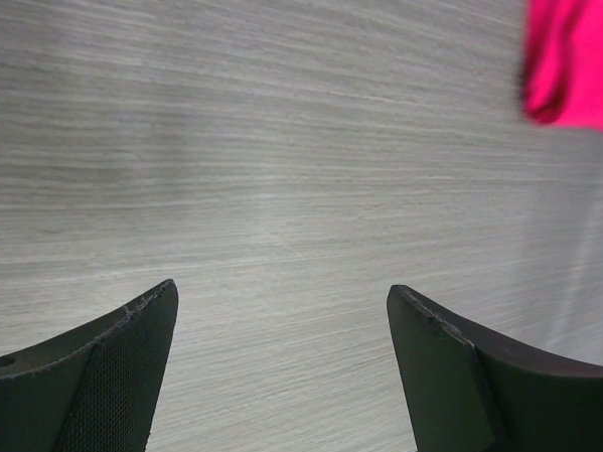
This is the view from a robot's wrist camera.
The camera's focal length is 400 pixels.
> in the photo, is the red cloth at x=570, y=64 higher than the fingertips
Yes.
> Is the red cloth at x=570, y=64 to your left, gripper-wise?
no
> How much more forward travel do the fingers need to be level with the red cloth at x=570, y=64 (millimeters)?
Looks like 238 millimeters.
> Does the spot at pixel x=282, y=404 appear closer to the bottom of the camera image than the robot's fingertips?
Yes.
